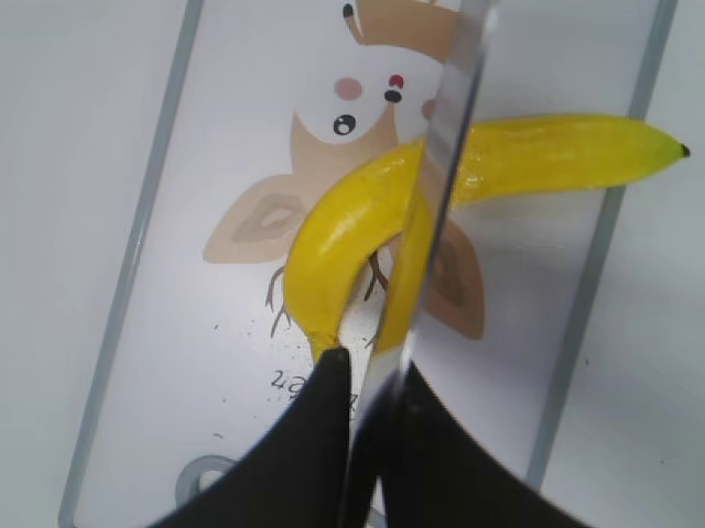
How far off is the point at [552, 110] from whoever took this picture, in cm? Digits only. 25.4
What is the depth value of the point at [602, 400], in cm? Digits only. 26.0
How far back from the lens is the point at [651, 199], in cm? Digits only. 25.4
